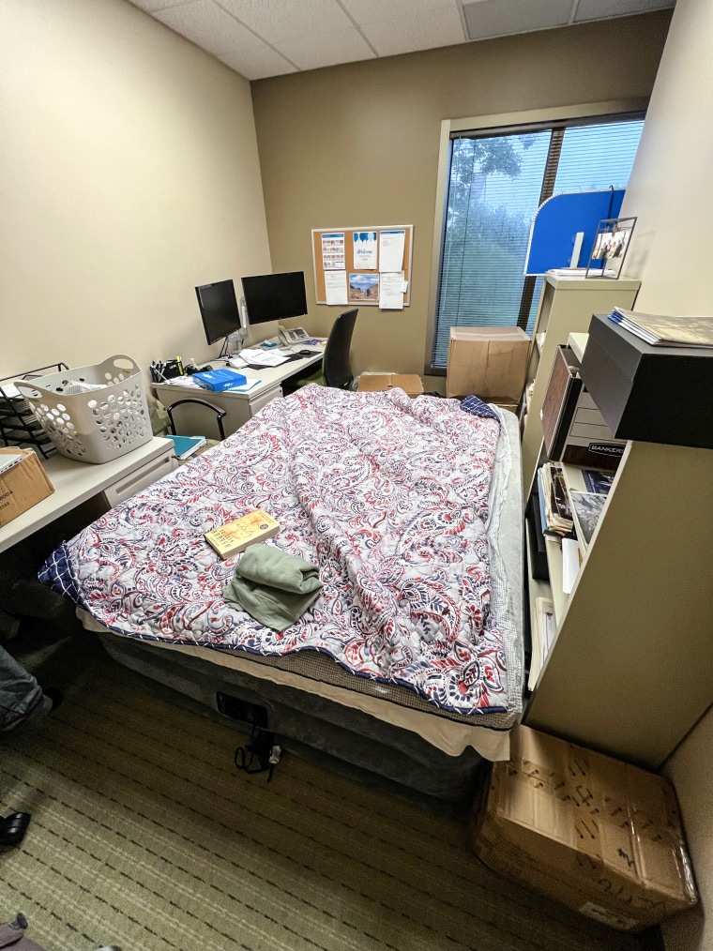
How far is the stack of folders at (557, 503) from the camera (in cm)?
135.0
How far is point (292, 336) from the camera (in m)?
3.49
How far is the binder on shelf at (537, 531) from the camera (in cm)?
156.8
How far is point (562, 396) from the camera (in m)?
1.38
